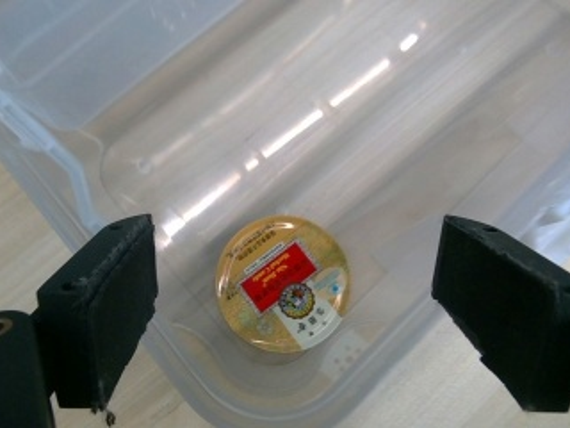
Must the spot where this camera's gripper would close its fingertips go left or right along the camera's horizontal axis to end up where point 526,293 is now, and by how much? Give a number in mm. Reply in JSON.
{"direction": "right", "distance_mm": 42}

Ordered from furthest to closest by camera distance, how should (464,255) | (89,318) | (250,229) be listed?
(250,229), (464,255), (89,318)

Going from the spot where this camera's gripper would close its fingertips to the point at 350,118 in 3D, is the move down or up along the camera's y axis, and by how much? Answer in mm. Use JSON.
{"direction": "up", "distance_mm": 68}

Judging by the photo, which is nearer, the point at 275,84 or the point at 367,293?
the point at 367,293

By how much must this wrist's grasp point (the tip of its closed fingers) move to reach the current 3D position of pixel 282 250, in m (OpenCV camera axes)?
(-0.004, 0.011, 0.088)

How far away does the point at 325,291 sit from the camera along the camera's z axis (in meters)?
0.198

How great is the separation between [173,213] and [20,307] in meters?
0.105

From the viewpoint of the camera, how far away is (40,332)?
0.063 meters

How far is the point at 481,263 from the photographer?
8.5 centimetres

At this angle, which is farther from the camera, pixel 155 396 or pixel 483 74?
pixel 483 74

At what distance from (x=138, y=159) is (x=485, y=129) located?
0.220 m

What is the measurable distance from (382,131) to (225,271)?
133mm

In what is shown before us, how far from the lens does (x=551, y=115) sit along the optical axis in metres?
0.253

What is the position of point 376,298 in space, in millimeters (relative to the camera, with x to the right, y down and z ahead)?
(52, 48, 225)

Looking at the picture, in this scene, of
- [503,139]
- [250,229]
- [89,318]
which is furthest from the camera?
[503,139]

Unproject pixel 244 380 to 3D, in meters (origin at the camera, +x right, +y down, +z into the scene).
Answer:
(-0.022, 0.092, 0.213)

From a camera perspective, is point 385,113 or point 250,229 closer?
point 250,229

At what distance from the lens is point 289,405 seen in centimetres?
21.1

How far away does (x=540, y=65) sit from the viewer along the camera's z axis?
261 mm

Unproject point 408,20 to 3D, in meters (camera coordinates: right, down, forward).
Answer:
(0.084, -0.131, 0.266)

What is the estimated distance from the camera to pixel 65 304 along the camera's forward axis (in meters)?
0.062

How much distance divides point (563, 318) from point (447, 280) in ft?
0.098

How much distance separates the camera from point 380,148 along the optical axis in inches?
9.64

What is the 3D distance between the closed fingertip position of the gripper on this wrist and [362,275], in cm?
12.4

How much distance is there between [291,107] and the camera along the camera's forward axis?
0.819 feet

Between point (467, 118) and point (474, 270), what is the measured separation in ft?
0.636

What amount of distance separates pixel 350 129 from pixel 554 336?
0.193m
